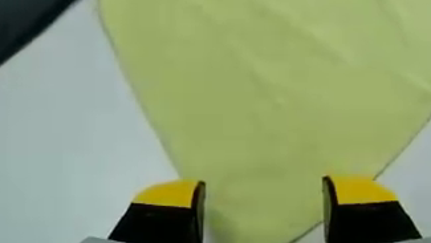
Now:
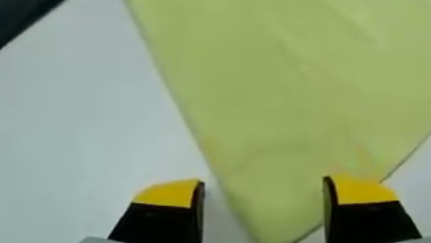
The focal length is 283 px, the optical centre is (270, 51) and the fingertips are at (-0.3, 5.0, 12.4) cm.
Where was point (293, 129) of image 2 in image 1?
[265, 152]
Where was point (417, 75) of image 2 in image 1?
[387, 93]
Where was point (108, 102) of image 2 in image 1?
[90, 128]
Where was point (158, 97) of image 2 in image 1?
[136, 123]
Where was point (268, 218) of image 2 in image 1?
[245, 236]
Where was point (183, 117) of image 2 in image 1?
[161, 142]
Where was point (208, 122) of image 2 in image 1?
[184, 148]
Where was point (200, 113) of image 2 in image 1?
[176, 138]
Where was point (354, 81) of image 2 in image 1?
[324, 102]
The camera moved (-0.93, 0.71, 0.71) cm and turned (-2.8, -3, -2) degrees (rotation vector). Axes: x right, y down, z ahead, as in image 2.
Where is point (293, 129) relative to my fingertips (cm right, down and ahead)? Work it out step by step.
Match in image 1: (265, 152)
Lens distortion: too large to triangulate
Depth by eye ~ 14.7 cm
Right of the camera = (x - centre x) * depth / focal length = (293 - 270) * 14.7 / 283 = 1.2 cm
Down from the camera = (y - centre y) * depth / focal length = (129 - 51) * 14.7 / 283 = 4.1 cm
Offset = (right, down, depth) - fingertips = (1.2, 4.1, 14.7) - (-0.3, 5.0, 12.4) = (1.5, -0.9, 2.3) cm
Is that point where the fingertips would close? no
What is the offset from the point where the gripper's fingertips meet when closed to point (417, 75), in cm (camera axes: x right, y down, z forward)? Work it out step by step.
Match in image 1: (387, 93)
Lens distortion: too large to triangulate
Depth by eye ~ 17.3 cm
Right of the camera ~ 9.9 cm
Down from the camera ~ 1.6 cm
Offset = (right, down, depth) - fingertips = (9.9, 1.6, 17.3) - (-0.3, 5.0, 12.4) = (10.2, -3.4, 4.9) cm
Is that point where the fingertips would close? no
